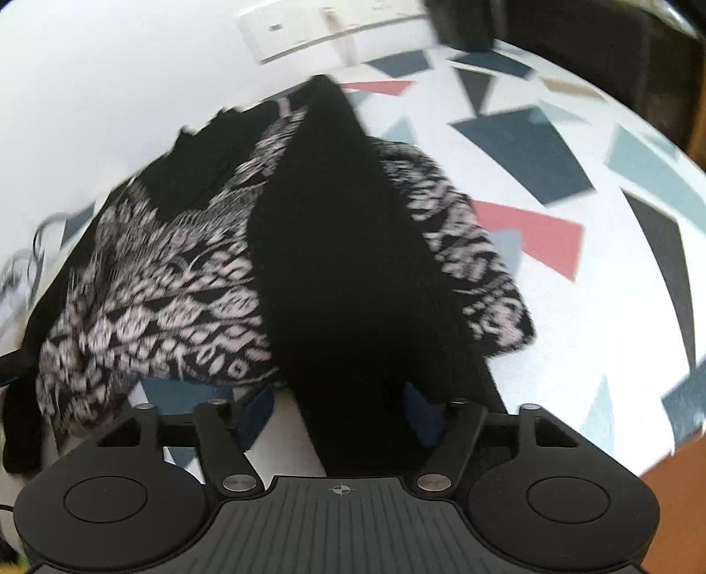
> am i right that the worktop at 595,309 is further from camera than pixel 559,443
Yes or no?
yes
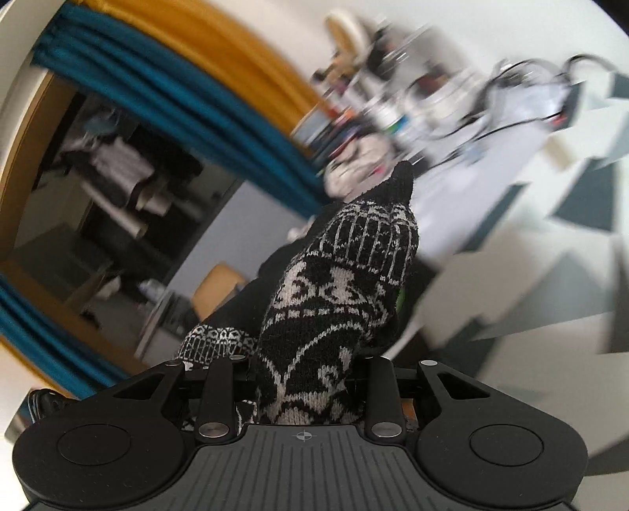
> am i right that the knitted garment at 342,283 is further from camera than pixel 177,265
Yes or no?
no
